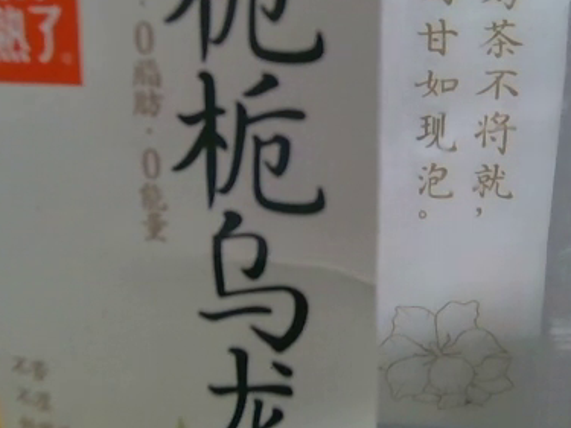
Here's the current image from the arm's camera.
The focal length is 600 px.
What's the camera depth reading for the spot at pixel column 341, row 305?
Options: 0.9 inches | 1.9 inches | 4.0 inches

1.9 inches

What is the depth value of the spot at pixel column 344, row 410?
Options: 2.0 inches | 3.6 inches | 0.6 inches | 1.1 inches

2.0 inches

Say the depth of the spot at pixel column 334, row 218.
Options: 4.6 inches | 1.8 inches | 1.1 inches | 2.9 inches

1.8 inches

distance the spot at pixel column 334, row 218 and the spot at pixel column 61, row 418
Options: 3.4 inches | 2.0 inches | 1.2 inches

1.2 inches

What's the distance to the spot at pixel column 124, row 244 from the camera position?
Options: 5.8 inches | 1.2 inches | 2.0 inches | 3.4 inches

2.0 inches

